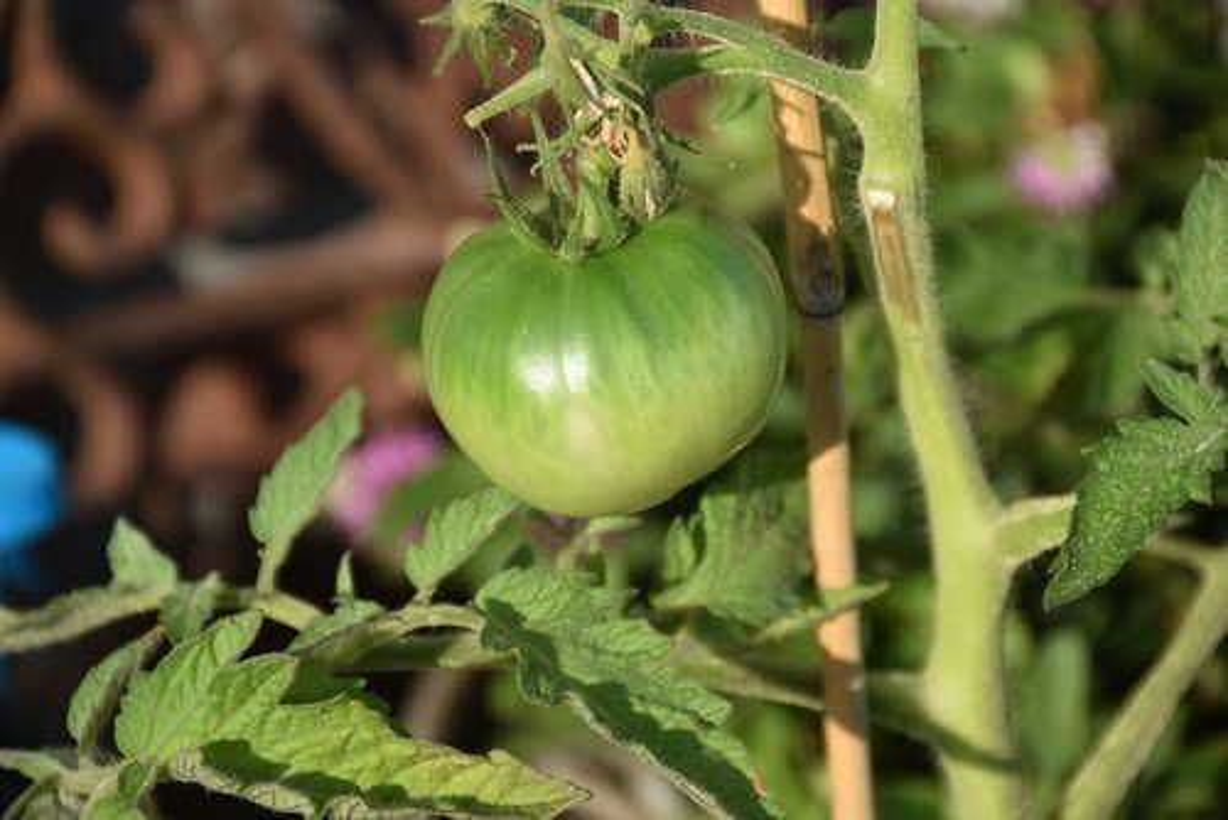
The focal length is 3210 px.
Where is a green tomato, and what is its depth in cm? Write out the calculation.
Position in the image: (607, 359)
Edge pixels: (431, 394), (784, 327)
Apparent size = sqrt((784 - 431)^2 + (394 - 327)^2) = 359 px
Actual size ≈ 6.1 cm
Depth = focal length * actual size / apparent size = 3210 * 6.1 / 359 = 54.5 cm
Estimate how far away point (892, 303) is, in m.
0.573
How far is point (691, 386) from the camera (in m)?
0.542
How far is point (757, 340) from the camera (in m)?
0.548
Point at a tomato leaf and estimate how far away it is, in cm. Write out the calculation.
Position in the image: (303, 482)
Edge pixels: (261, 578), (357, 391)
Apparent size = sqrt((357 - 261)^2 + (578 - 391)^2) = 210 px
Actual size ≈ 4.0 cm
Depth = focal length * actual size / apparent size = 3210 * 4.0 / 210 = 61.1 cm
